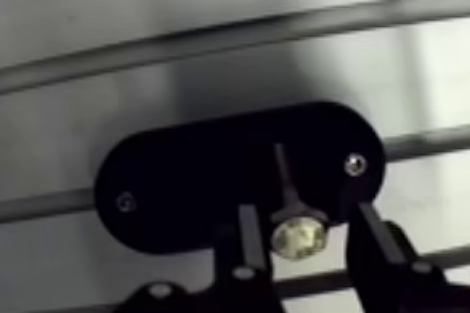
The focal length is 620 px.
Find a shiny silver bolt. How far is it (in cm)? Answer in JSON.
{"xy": [297, 239], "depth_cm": 17.8}
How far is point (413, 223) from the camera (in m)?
0.229
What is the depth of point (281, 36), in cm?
21.3
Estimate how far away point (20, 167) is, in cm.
22.6
